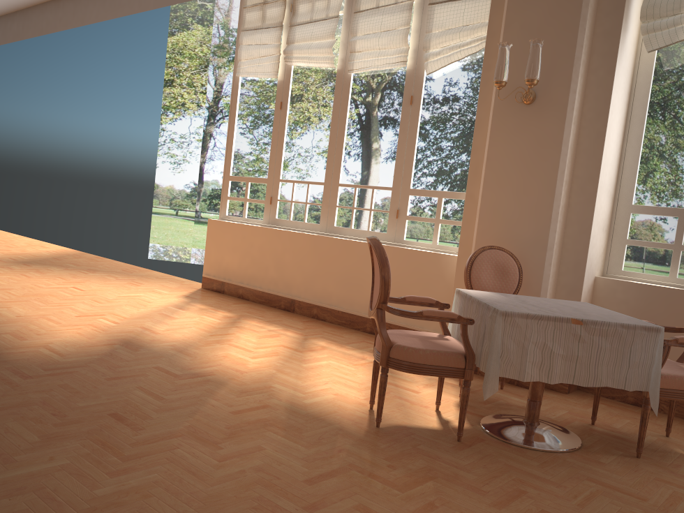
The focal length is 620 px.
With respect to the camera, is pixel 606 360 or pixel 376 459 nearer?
pixel 376 459

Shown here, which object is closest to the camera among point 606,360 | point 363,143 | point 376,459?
point 376,459

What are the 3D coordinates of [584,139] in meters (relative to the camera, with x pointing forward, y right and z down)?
(4.10, 1.60, -0.77)

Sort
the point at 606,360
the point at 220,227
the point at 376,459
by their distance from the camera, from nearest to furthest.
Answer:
the point at 376,459
the point at 606,360
the point at 220,227

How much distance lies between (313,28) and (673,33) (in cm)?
338

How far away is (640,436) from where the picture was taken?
302cm

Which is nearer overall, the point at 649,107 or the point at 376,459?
the point at 376,459

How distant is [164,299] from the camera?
6.03 m

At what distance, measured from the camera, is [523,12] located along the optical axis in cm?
426

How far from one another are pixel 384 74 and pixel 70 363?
3671 millimetres

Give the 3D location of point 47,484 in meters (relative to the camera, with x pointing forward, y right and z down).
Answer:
(2.08, -1.00, 0.77)

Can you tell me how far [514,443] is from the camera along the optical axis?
3.01m

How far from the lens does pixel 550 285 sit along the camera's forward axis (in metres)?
4.13

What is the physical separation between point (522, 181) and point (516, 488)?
2317 millimetres

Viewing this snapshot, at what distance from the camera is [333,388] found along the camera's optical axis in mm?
3630

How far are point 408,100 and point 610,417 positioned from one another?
311 centimetres

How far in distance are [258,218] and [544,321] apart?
14.5 ft

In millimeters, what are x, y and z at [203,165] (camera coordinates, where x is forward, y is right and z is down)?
(12832, -2865, -1875)

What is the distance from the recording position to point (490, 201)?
4.38 m

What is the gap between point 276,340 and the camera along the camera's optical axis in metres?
4.75

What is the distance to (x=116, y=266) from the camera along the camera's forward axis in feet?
26.7

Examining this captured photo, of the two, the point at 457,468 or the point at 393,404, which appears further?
the point at 393,404

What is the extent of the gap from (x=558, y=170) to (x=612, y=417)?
5.20ft
